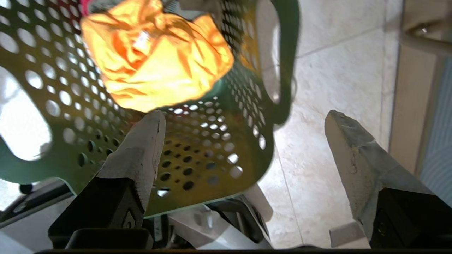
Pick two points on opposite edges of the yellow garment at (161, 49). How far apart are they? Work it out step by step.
Real size ≈ 19.0 cm
Opposite edges: (102, 73), (216, 28)
Size in pixels = sqrt((216 - 102)^2 + (73 - 28)^2) = 123 px
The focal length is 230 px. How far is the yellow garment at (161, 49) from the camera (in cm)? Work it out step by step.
Distance from the camera = focal length * real size / size in pixels = 230 * 19.0 / 123 = 35.5 cm
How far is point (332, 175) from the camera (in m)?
0.821
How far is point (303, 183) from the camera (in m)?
0.827
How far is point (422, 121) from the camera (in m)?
0.609
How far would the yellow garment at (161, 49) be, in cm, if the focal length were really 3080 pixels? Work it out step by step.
Distance from the camera = focal length * real size / size in pixels = 3080 * 19.0 / 123 = 475.8 cm
